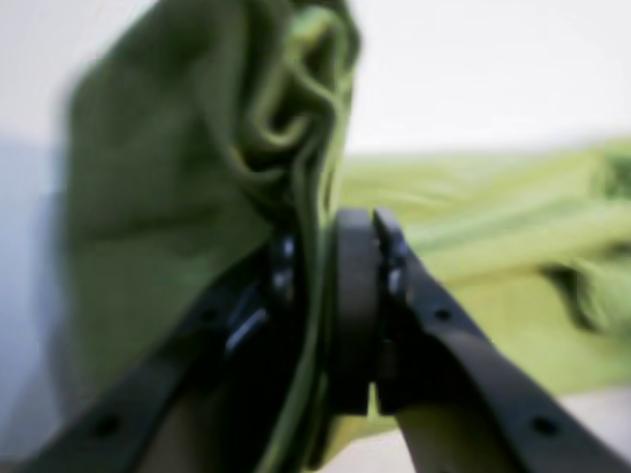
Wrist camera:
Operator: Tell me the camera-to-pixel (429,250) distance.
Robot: Approx. 26.4 centimetres
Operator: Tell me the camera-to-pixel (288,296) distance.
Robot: Approx. 9.6 centimetres
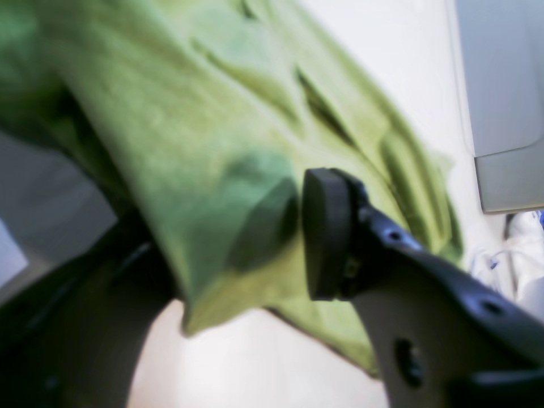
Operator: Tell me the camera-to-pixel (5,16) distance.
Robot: Approx. 9.5 centimetres
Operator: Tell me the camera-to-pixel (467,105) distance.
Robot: Approx. 59.2 centimetres
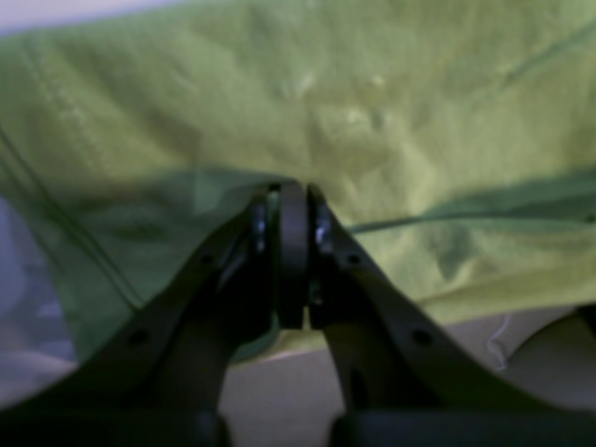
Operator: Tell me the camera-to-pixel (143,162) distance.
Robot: Approx. 11.7 centimetres
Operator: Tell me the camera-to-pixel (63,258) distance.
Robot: Approx. 13.0 centimetres
